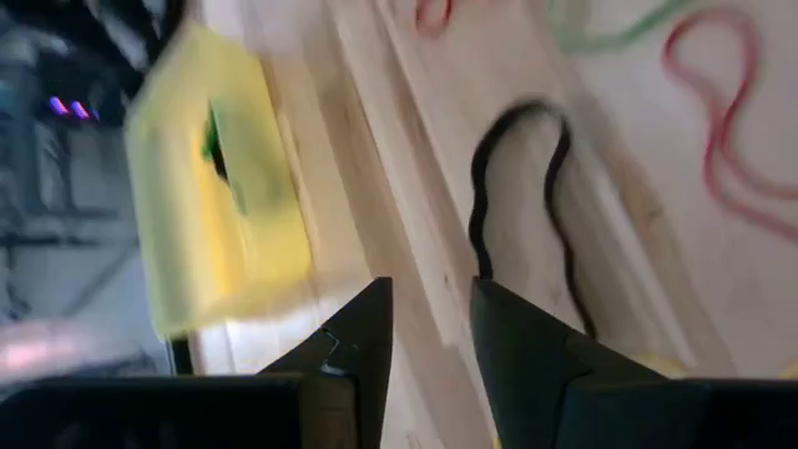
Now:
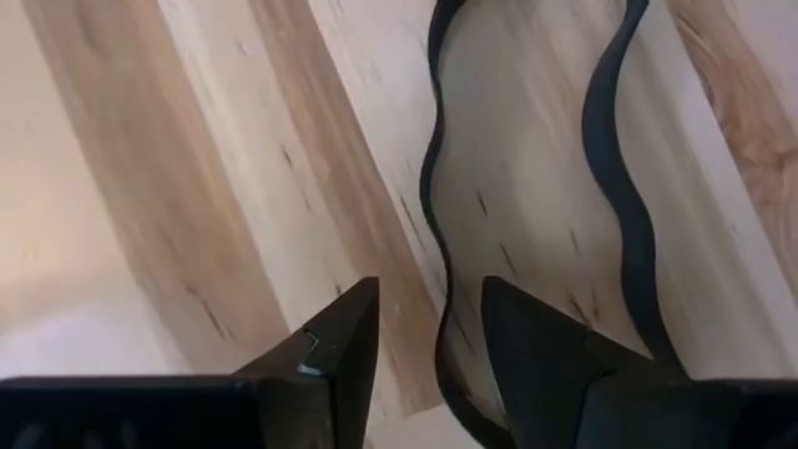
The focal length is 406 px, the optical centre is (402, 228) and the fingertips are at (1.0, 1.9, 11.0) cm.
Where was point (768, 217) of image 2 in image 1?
[645, 246]
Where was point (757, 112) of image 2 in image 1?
[637, 190]
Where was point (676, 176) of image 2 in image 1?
[597, 224]
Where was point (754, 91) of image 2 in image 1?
[636, 178]
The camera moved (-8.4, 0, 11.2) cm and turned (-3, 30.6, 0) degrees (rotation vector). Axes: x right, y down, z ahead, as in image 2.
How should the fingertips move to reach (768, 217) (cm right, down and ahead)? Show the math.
Same point in image 1: (645, 246)
Lens distortion: small
With the camera's turn undone = (645, 246) rotated by (3, -30.6, 0) degrees = (404, 223)
Parallax in x = 404 - 768 = -364 px
Pixels from centre = 404 - 402 = 2 px
Depth = (focal length * move right - pixels from centre * move ahead) / parallax = (406 * (-8.4) - 2 * 11.2) / (-364) = (-3410.4 - 22.4) / (-364) = -3432.8 / (-364) = 9.4 cm
Right of the camera = (x - centre x) * depth / focal length = (768 - 402) * 9.4 / 406 = 8.5 cm
Down from the camera = (y - centre y) * depth / focal length = (217 - 228) * 9.4 / 406 = -0.3 cm
Offset = (right, down, depth) - fingertips = (8.5, -0.3, 9.4) - (1.0, 1.9, 11.0) = (7.5, -2.2, -1.6) cm
Between the fingers? no
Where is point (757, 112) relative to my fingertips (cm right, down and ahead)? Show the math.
Same point in image 1: (637, 190)
Lens distortion: small
With the camera's turn undone = (637, 190) rotated by (3, -30.6, 0) degrees = (399, 175)
Parallax in x = 399 - 757 = -358 px
Pixels from centre = 399 - 402 = -3 px
Depth = (focal length * move right - pixels from centre * move ahead) / parallax = (406 * (-8.4) - (-3) * 11.2) / (-358) = (-3410.4 - (-33.6)) / (-358) = -3376.8 / (-358) = 9.4 cm
Right of the camera = (x - centre x) * depth / focal length = (757 - 402) * 9.4 / 406 = 8.2 cm
Down from the camera = (y - centre y) * depth / focal length = (112 - 228) * 9.4 / 406 = -2.7 cm
Offset = (right, down, depth) - fingertips = (8.2, -2.7, 9.4) - (1.0, 1.9, 11.0) = (7.2, -4.6, -1.6) cm
Between the fingers? no
